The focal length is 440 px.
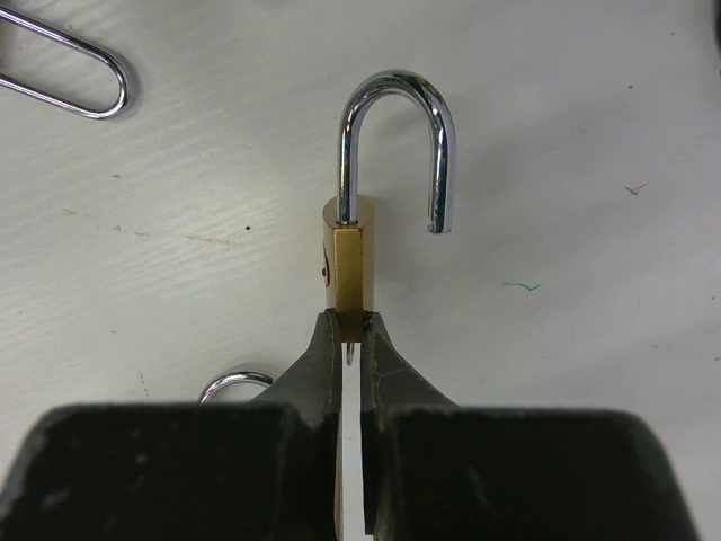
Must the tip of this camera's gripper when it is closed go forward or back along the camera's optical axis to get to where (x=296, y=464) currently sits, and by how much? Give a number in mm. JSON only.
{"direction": "back", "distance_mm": 111}

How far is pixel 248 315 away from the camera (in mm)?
191

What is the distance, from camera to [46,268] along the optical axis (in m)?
0.179

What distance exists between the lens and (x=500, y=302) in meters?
0.196

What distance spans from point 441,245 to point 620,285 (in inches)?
3.38

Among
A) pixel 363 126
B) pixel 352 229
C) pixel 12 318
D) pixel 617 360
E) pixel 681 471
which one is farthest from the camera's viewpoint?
pixel 681 471

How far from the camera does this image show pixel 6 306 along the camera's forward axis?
0.603ft

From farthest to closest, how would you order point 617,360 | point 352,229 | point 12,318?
1. point 617,360
2. point 12,318
3. point 352,229

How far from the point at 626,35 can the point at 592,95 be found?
2.2 centimetres

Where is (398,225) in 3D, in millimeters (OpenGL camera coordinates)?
(15, 19, -180)

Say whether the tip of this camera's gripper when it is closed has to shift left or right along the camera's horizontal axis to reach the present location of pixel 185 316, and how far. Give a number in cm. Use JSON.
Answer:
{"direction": "left", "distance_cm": 7.4}

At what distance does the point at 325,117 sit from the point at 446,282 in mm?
84

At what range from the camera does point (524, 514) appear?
0.030m

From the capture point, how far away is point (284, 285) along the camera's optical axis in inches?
7.36

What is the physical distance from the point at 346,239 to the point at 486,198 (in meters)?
0.074

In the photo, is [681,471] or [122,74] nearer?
[122,74]

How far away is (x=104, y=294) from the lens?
0.184 metres

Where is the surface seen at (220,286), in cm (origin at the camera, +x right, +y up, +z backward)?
(-5.9, -0.6, -18.6)

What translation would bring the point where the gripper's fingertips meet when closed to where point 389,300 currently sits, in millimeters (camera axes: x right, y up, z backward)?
(14, 4, -43)

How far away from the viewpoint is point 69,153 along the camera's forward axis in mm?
162

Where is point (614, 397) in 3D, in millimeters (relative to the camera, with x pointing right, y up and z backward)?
(128, -63, -220)

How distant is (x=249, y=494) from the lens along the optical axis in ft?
0.101

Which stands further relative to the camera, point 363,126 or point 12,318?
point 12,318

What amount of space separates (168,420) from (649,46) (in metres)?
0.198

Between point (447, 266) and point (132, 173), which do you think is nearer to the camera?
point (132, 173)

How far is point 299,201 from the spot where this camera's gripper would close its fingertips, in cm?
5.6

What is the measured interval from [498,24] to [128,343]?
0.197 m
